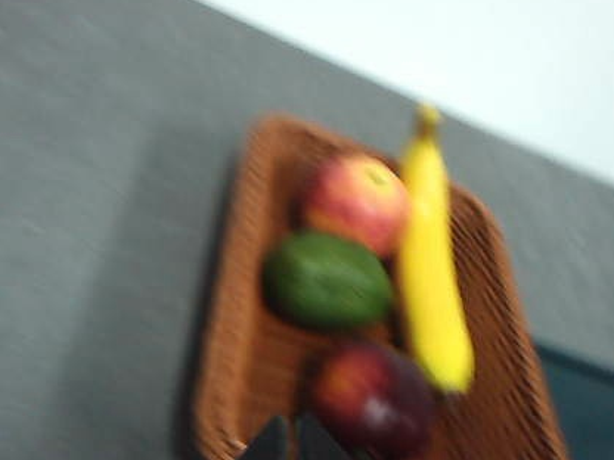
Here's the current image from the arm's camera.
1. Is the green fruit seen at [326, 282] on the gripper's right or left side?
right
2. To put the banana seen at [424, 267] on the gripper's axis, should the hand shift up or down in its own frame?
down
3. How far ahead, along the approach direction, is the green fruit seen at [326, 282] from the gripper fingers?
approx. 24.2cm
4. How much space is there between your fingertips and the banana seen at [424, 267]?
approx. 32.1cm
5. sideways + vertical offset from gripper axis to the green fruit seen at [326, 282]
right: 1.8cm; down: 6.3cm
